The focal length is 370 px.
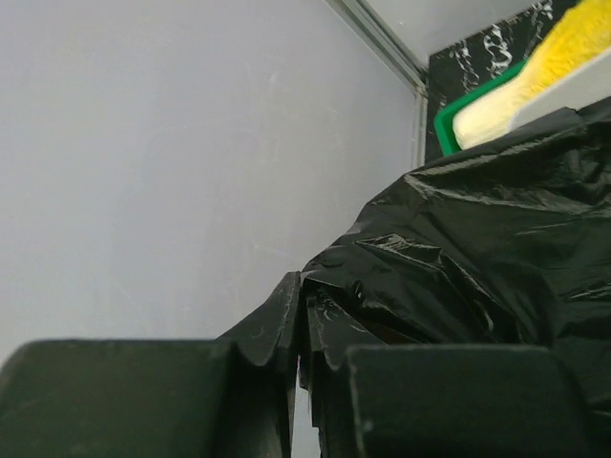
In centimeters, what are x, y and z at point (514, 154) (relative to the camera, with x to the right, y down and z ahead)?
(9.5, -3.6, 16.9)

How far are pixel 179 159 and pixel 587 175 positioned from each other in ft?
1.02

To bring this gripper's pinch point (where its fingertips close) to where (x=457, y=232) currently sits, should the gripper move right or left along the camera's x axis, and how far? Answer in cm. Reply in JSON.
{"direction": "right", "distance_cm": 7.1}

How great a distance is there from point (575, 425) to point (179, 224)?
345mm

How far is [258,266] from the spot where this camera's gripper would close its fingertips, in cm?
25.7

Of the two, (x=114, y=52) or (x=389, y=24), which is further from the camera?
(x=389, y=24)

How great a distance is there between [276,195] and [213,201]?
83 mm

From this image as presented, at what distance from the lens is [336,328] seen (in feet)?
0.29

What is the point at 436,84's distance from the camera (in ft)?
2.02

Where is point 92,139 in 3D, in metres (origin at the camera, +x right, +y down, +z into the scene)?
(-0.174, -0.075, 0.298)

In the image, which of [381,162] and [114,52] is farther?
[381,162]

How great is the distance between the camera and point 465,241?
0.17m

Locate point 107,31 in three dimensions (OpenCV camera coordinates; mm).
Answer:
(-170, -172, 314)

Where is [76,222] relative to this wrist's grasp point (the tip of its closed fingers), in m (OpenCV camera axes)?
(-0.176, -0.027, 0.136)

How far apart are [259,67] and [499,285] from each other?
368mm

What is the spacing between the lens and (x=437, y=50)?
25.01 inches

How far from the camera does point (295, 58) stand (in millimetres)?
472

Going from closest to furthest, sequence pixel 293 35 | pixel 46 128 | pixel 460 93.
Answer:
pixel 46 128 → pixel 293 35 → pixel 460 93

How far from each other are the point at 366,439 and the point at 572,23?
19.72 inches

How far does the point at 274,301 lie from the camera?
108 millimetres

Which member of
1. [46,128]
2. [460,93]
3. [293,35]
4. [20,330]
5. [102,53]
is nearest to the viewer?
[20,330]

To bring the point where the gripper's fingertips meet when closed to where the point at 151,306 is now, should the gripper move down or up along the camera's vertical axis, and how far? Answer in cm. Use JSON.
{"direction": "down", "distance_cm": 4.4}

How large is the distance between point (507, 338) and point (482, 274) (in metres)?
0.03

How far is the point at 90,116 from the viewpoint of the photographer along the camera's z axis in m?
0.30

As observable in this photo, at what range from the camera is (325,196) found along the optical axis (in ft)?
1.60

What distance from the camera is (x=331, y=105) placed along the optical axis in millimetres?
515

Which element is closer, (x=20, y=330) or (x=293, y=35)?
(x=20, y=330)
